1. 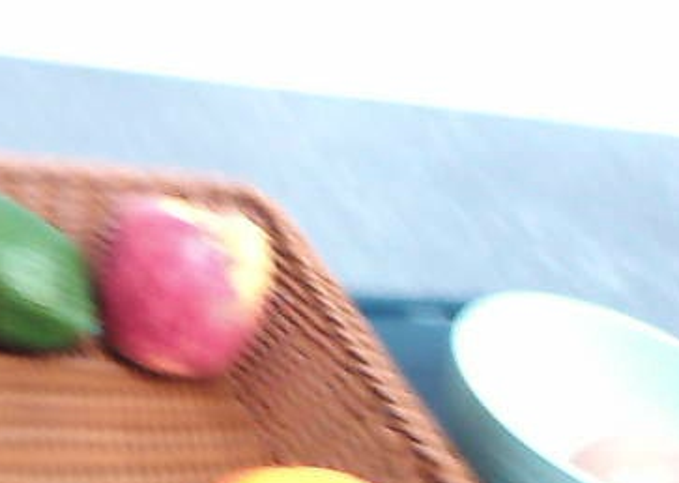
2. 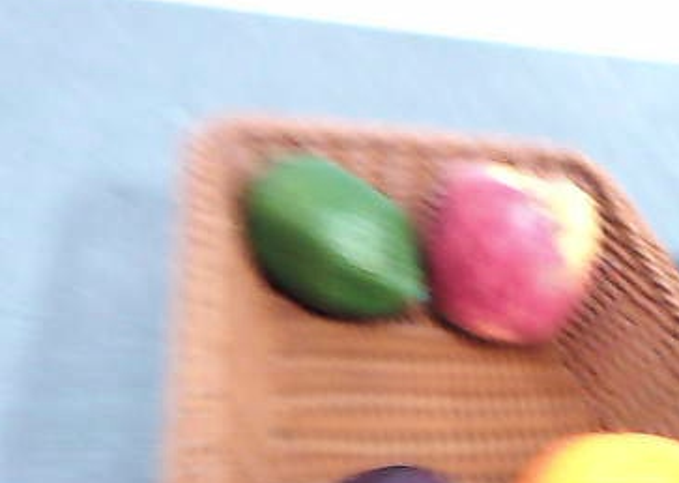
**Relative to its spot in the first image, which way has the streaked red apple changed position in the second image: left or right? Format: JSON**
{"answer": "right"}

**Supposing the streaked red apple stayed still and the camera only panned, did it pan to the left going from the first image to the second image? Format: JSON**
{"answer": "yes"}

